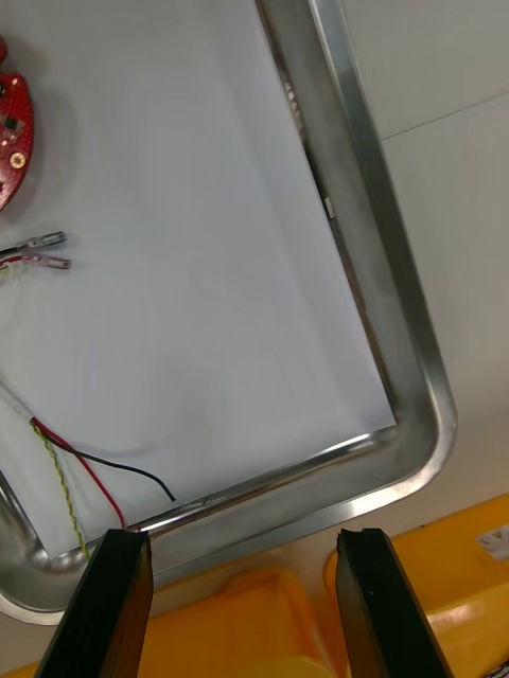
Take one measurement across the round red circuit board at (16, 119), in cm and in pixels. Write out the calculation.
Real size ~ 4.7 cm
Endpoints: (16, 73), (16, 190)
Size in pixels = 190 - 73 = 117 px
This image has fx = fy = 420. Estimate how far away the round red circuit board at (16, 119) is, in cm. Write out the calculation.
Distance from the camera = focal length * real size / size in pixels = 420 * 4.7 / 117 = 16.9 cm
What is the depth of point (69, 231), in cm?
20.1
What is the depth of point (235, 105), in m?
0.194
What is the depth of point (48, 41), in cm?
18.2
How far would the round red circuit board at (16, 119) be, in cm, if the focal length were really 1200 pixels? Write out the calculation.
Distance from the camera = focal length * real size / size in pixels = 1200 * 4.7 / 117 = 48.2 cm
